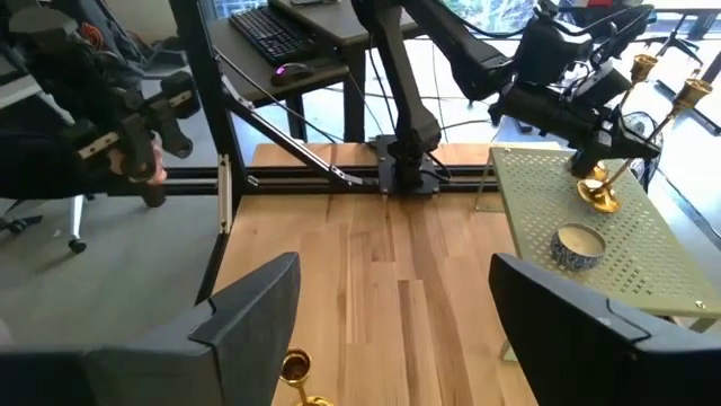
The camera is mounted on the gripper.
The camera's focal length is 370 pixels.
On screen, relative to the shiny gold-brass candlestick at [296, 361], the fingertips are higher.
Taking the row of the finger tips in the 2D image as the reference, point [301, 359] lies below it.
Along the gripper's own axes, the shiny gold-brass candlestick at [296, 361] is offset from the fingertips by 8.0 centimetres left, 21.3 centimetres down and 18.3 centimetres forward.
